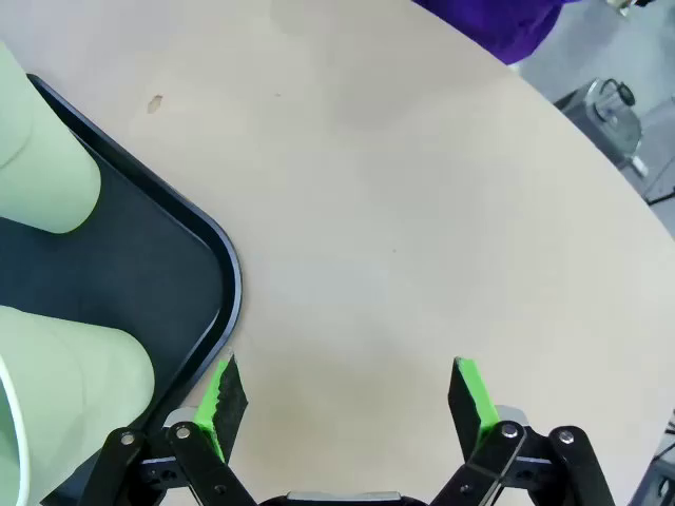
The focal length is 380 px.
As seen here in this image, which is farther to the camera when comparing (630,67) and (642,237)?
(630,67)

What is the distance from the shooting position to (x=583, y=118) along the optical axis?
89.9 centimetres

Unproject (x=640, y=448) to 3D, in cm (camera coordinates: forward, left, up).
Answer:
(27.0, -30.1, -18.7)

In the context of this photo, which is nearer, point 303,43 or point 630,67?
point 303,43

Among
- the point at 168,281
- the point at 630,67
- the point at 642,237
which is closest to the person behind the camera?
the point at 168,281

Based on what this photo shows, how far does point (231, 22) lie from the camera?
0.908ft

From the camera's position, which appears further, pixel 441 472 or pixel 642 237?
pixel 642 237

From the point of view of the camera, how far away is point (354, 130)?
0.901ft

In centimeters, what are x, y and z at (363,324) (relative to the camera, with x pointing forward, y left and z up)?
(25.4, -1.4, -4.0)

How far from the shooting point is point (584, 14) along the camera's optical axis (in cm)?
118.8

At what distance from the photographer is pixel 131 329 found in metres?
0.23

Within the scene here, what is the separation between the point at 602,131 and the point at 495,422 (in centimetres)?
110.8

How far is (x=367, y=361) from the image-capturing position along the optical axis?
0.822 feet

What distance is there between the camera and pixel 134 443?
0.270 ft

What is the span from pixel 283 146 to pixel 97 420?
0.695ft

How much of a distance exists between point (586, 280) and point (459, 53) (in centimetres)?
23.2

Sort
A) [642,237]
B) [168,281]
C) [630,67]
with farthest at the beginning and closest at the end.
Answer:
[630,67]
[642,237]
[168,281]

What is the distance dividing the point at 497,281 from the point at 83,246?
0.996 feet

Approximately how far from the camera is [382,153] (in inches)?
10.82

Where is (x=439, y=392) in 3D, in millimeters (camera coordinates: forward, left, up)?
(254, -68, -91)

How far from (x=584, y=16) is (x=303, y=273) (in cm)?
181.5

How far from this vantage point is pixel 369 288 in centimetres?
25.8

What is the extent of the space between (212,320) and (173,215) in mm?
77
